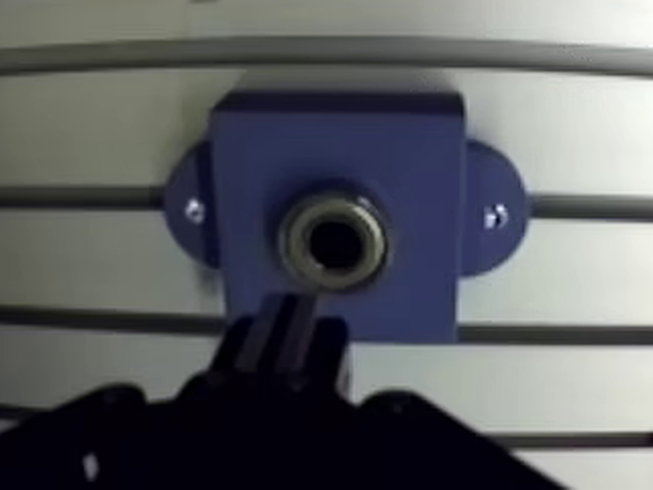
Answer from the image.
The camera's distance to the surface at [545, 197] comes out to 10 in.
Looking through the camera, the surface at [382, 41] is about 9 in away.
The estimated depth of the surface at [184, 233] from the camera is 10 in.
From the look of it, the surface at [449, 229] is 9 in from the camera.
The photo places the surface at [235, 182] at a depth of 9 in.
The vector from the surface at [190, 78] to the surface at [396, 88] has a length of 3 in.
